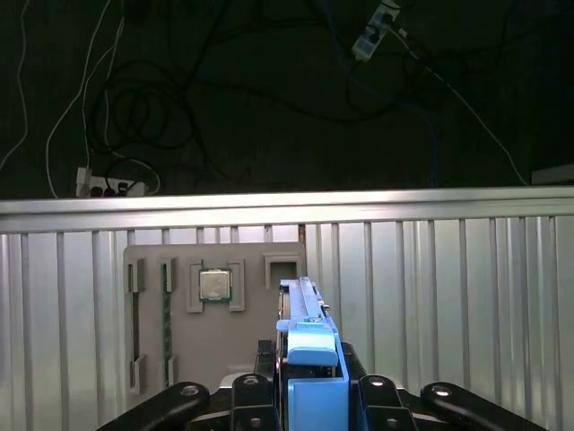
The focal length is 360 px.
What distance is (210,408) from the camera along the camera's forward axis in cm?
10.1

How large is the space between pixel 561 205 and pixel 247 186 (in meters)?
0.943

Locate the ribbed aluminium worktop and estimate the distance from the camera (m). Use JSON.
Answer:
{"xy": [448, 306], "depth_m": 0.436}

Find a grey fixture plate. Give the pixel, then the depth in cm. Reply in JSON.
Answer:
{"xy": [216, 355], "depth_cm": 40.7}

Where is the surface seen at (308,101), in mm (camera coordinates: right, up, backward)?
(78, 425, -1262)

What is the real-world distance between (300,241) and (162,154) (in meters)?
0.957

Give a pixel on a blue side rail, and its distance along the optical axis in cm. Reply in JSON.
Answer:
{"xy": [314, 360], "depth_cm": 12.5}

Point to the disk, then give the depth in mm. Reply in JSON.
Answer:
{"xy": [305, 310], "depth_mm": 174}

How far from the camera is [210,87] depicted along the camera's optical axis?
1242mm

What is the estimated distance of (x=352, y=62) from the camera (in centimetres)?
127.2

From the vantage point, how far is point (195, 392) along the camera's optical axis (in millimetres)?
102

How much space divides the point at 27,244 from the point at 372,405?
44.7 cm

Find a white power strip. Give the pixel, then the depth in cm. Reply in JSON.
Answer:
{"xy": [113, 182], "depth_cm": 119.6}

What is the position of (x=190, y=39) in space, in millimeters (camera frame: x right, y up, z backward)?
(-340, 637, -1238)

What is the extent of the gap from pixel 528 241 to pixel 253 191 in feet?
3.010

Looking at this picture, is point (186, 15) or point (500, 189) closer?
point (500, 189)

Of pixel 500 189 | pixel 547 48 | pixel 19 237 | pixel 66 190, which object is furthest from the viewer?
pixel 547 48

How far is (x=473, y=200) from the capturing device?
0.438 meters

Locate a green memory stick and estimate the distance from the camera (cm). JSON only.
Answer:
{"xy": [166, 312], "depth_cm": 39.3}

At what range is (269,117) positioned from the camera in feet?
4.110

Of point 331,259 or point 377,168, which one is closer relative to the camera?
point 331,259

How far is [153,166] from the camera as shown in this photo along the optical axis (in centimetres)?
123.2

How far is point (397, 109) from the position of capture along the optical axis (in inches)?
50.63
